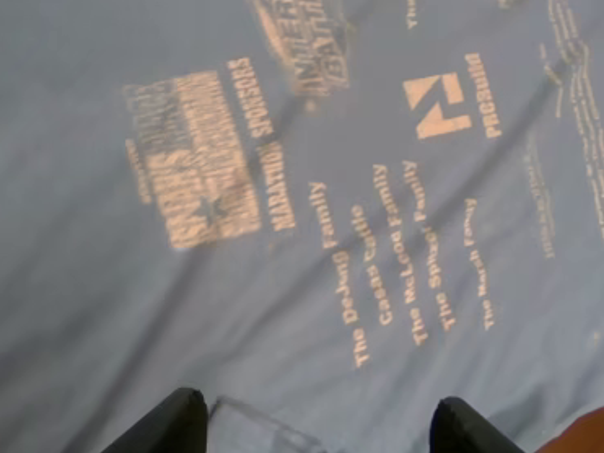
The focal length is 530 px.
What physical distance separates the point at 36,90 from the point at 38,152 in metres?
0.030

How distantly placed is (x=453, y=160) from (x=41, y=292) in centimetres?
24.2

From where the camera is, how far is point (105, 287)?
0.847 ft

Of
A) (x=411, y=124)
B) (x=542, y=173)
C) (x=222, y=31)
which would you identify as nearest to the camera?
(x=222, y=31)

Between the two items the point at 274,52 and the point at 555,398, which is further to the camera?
the point at 555,398

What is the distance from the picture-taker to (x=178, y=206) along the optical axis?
0.893ft

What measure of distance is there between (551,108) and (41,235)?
32.6cm

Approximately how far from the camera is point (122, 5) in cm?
26.9

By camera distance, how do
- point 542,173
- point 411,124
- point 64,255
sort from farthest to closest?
1. point 542,173
2. point 411,124
3. point 64,255

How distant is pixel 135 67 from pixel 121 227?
0.081 m

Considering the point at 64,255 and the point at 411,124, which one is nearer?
the point at 64,255

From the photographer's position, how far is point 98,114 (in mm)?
262

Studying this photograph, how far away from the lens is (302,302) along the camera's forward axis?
0.291 m

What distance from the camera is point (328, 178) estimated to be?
0.986ft

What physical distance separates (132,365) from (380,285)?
0.461 ft

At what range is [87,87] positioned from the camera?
10.28 inches

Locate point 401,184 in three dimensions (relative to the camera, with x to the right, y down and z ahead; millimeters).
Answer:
(60, -25, 317)

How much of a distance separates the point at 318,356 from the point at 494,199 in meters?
0.153

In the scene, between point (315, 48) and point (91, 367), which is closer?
point (91, 367)

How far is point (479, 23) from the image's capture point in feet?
1.129

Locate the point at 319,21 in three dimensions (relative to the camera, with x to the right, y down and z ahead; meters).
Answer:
(0.010, -0.118, 0.305)

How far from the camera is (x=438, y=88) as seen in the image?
0.330 meters

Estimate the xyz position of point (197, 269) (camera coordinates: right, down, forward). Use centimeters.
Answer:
(-5.3, 2.2, 27.4)
